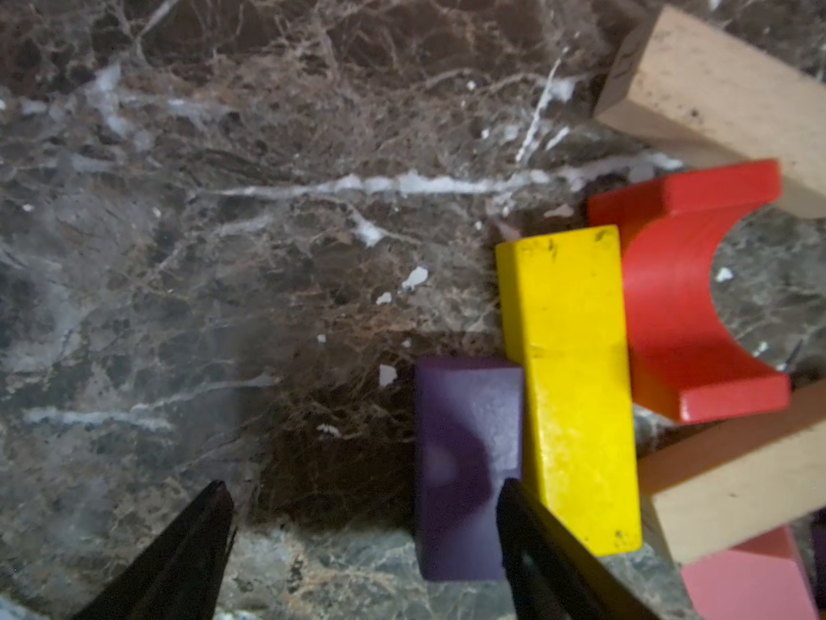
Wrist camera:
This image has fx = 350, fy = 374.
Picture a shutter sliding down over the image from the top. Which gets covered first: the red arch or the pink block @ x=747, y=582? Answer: the red arch
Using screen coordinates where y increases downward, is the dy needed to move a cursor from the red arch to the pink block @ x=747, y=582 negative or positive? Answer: positive
